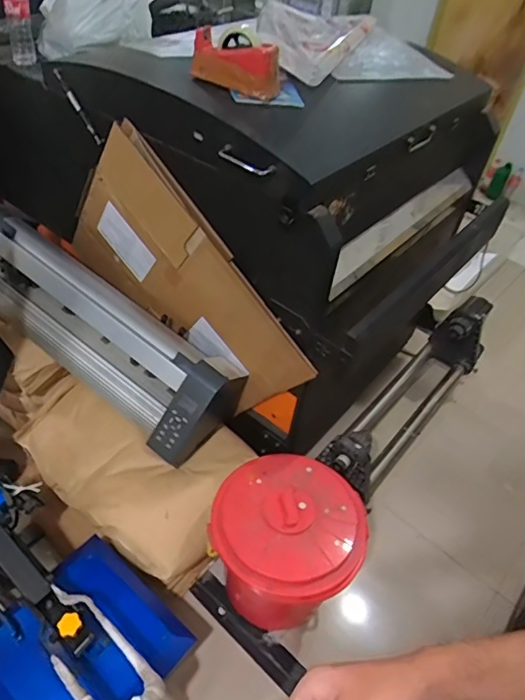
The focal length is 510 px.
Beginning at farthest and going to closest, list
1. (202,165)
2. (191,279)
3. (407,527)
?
(407,527)
(191,279)
(202,165)

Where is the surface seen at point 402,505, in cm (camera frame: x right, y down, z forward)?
(46.5, 51.7, 171.1)

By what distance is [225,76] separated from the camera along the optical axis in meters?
1.19

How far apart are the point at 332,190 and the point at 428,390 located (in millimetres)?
1156

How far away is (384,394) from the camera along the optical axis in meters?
1.98

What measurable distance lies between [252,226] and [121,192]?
444 millimetres

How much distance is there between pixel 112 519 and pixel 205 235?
0.78 metres

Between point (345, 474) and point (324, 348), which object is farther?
point (345, 474)

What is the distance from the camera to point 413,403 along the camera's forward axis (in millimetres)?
2090

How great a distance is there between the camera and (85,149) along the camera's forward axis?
1.40 metres

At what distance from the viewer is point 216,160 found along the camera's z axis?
1116 mm

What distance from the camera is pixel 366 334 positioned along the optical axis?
119.9 centimetres

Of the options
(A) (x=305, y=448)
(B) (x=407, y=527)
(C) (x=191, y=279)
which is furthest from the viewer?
(B) (x=407, y=527)

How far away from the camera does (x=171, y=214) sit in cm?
128.8

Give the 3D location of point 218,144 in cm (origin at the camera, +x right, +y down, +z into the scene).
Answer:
(-9.6, -44.0, 109.2)

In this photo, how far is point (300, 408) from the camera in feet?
4.61

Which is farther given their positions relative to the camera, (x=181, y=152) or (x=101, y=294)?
(x=101, y=294)

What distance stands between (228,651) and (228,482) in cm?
48.9

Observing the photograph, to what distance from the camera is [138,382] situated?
1457 millimetres

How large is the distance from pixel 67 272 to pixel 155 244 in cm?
27.6

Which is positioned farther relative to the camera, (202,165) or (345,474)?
(345,474)

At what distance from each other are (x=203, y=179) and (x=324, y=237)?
332 mm

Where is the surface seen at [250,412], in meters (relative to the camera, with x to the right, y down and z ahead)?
(-0.037, 0.189, 1.539)
